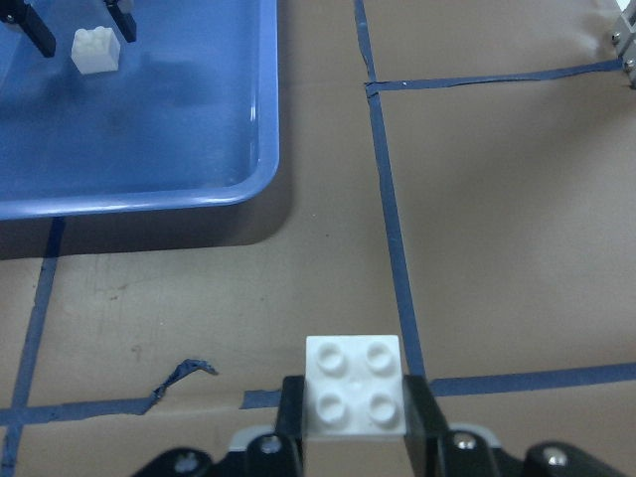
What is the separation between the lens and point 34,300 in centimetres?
30.4

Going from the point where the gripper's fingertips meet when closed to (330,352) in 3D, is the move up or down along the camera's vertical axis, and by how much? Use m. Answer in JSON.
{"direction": "up", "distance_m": 0.021}

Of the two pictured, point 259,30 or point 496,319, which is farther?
point 259,30

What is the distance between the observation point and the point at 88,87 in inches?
15.43

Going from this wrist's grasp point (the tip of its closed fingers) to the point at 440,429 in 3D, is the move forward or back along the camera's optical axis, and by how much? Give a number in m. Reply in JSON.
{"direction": "back", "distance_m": 0.042}

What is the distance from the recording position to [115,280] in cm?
30.8

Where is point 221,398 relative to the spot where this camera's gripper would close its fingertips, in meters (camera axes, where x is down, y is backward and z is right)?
(0.037, -0.112, -0.072)

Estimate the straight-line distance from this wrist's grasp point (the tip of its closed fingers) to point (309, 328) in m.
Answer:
0.13

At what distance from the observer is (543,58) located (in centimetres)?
39.2

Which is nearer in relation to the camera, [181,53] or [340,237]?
[340,237]

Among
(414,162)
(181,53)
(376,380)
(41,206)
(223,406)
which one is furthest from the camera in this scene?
(181,53)

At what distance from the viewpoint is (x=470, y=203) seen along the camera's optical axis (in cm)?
32.8

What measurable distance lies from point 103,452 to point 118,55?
0.32 metres

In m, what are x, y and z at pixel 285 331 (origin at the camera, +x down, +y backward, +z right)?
(0.060, -0.289, -0.024)

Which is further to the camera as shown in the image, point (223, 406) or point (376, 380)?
point (223, 406)

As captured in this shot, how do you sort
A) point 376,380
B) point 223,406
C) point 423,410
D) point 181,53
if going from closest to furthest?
1. point 423,410
2. point 376,380
3. point 223,406
4. point 181,53

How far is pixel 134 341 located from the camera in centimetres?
28.9

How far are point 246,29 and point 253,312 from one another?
270 millimetres

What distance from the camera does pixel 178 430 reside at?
264mm

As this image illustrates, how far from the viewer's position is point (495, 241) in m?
0.31

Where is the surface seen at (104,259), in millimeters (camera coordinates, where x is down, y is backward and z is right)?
(17, -316, -151)

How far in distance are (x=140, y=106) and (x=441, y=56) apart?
259 millimetres

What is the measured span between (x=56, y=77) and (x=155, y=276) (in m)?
0.22

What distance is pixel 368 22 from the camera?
421 millimetres

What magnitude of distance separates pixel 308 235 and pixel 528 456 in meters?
0.23

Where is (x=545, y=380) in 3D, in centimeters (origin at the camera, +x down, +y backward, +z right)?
(8.5, -27.0, 13.0)

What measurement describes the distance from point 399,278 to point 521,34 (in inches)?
10.37
